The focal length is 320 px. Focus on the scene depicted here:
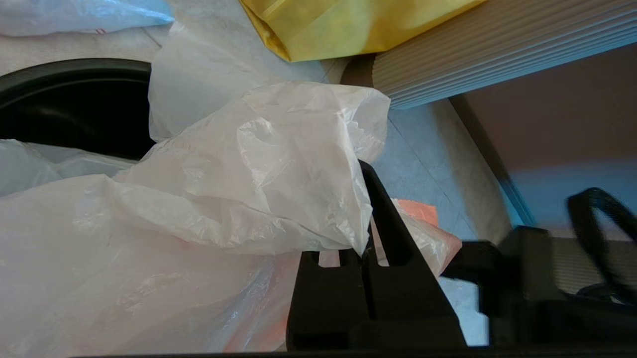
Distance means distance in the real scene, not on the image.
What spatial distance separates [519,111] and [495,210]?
358 mm

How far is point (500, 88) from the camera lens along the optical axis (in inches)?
35.37

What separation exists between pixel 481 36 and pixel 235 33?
418 mm

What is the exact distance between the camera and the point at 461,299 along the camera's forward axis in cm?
92.6

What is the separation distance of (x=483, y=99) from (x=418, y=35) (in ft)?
1.694

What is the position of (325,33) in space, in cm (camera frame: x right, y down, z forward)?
(1.4, -26.6, 57.7)

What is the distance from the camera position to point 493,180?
1.109 metres

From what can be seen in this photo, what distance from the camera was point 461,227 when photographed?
96.8cm

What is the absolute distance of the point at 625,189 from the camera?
2.836 feet

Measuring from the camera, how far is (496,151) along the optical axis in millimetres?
1048

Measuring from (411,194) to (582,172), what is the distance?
0.521 meters

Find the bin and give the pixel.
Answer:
(74, 104)

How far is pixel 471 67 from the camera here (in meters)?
0.490

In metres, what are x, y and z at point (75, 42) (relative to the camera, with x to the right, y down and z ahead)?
(-0.311, -0.180, 0.414)

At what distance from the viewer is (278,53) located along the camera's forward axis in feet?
1.979

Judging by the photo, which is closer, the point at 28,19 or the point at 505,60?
the point at 28,19

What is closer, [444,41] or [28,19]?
[28,19]

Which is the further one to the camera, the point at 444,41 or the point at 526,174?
the point at 526,174
